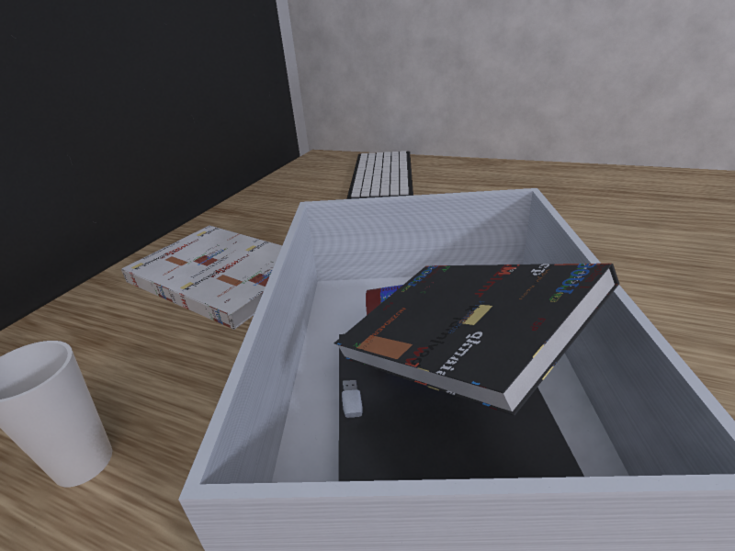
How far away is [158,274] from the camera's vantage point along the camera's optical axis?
0.630m

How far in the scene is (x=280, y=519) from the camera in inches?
9.19

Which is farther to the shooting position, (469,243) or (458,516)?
(469,243)

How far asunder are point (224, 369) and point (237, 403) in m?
0.204

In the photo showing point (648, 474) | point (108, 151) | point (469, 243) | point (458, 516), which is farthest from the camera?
point (108, 151)

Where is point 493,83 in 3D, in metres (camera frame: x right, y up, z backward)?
(0.275, 0.419, -0.955)

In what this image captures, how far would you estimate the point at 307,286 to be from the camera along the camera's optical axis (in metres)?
0.544

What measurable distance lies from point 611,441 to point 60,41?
2.821 ft

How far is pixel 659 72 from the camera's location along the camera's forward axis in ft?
2.732

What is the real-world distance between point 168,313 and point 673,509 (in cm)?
55.9

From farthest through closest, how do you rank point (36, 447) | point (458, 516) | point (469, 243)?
point (469, 243) > point (36, 447) > point (458, 516)

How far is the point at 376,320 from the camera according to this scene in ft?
1.240

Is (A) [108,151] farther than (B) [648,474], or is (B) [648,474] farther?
(A) [108,151]

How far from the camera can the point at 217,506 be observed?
229 millimetres

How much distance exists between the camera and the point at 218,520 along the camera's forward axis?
23.6cm

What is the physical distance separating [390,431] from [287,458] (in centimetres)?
9.5

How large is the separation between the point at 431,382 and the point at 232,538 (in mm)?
146

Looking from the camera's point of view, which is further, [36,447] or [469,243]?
[469,243]

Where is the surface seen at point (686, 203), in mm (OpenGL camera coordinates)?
(549, 124, -754)

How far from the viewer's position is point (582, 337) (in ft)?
1.361

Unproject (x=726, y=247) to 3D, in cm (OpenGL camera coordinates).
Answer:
(51.0, 4.0, -62.3)

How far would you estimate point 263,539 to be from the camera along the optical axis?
9.64 inches

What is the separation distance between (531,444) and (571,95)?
0.817 meters
